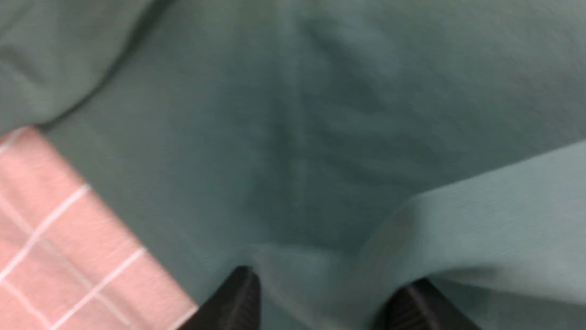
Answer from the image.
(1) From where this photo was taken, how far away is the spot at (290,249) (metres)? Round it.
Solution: 0.21 metres
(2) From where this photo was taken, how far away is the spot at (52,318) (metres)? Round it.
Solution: 0.25 metres
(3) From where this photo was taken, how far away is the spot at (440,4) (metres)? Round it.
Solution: 0.16 metres
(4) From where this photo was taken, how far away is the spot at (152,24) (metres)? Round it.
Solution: 0.19 metres
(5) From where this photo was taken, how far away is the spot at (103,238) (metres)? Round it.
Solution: 0.23 metres
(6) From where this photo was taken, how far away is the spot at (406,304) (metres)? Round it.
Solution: 0.10 metres
